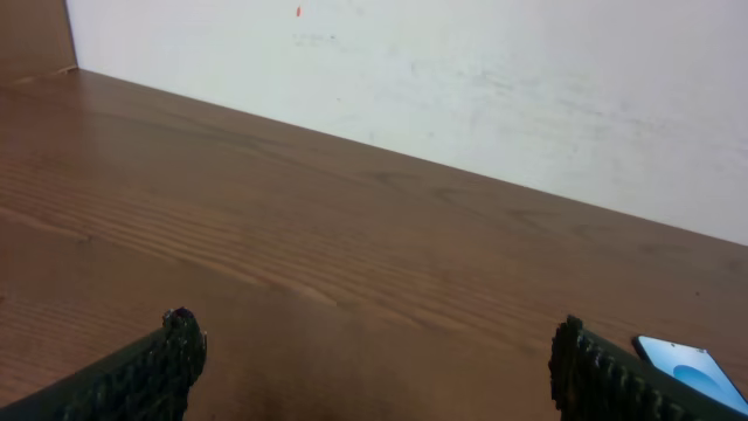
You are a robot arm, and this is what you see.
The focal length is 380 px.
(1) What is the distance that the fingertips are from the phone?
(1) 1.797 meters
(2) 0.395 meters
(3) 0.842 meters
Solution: 2
